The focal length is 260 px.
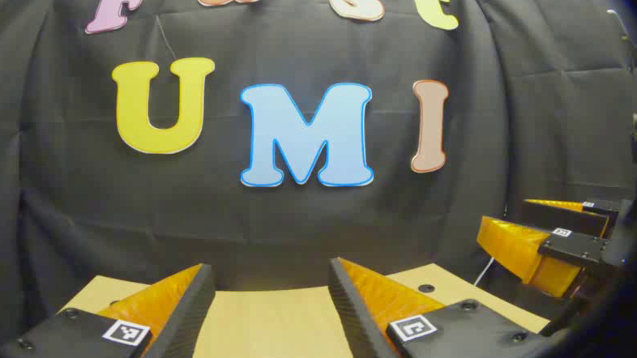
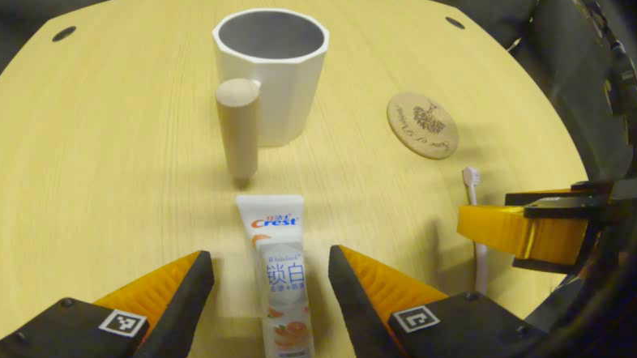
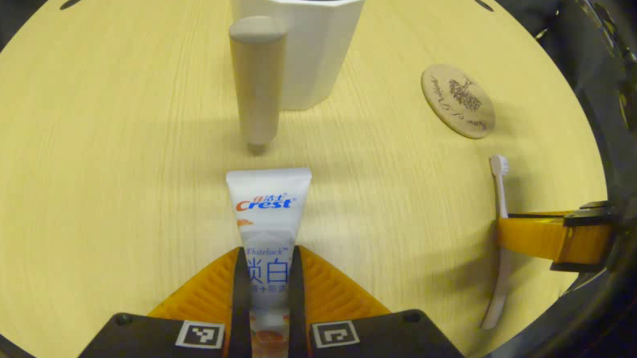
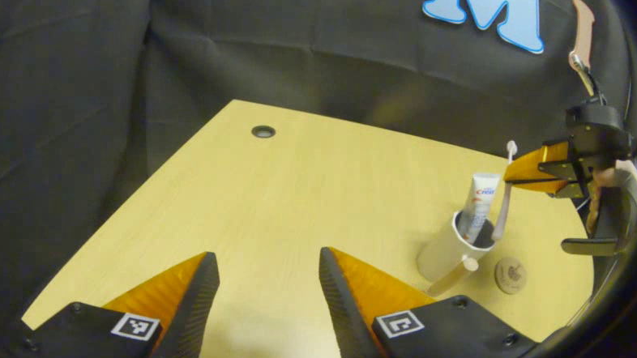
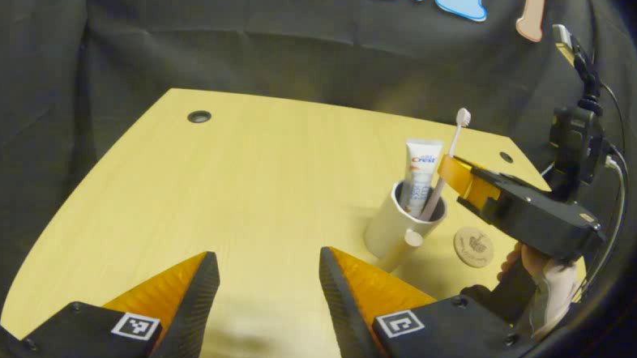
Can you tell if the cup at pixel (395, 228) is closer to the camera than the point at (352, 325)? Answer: no
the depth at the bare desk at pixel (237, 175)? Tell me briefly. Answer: About 43.6 cm from the camera.
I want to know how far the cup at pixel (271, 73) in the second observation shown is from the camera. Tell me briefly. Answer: Estimated at 14.0 cm.
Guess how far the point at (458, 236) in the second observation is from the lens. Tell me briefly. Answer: 22.2 cm, roughly.
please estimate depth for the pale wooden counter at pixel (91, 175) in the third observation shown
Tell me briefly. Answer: About 13.8 cm from the camera.
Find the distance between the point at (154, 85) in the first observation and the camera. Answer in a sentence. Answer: That's 49.2 cm.
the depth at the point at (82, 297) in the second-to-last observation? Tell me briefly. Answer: Roughly 20.2 cm.
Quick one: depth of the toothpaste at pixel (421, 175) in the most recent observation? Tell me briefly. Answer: 30.1 cm or so.
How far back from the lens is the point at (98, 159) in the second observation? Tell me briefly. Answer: 17.5 cm from the camera.
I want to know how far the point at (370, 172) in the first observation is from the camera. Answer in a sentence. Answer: The camera is 63.0 cm from the point at (370, 172) in the first observation.
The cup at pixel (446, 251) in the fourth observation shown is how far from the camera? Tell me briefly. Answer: About 32.3 cm.
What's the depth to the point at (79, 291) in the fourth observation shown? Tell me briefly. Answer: About 20.8 cm from the camera.
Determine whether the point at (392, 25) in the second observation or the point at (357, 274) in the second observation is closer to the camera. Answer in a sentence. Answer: That would be the point at (357, 274) in the second observation.
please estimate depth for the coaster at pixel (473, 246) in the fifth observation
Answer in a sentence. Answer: That's 40.0 cm.
